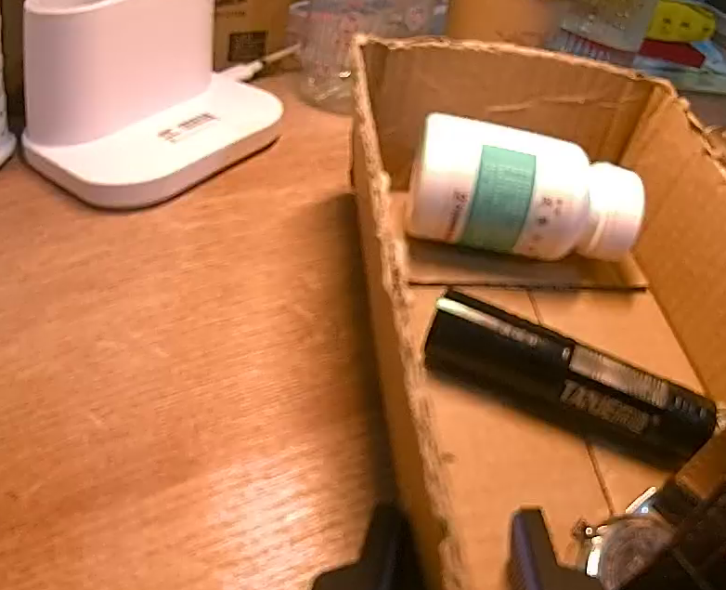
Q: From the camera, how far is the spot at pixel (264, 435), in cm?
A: about 14.1 centimetres
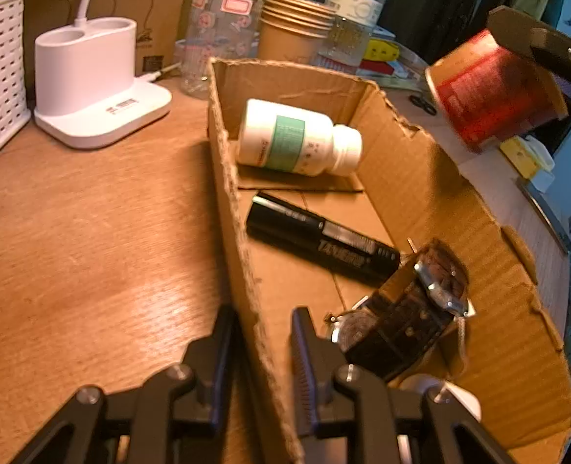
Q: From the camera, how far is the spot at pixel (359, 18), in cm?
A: about 25.3 centimetres
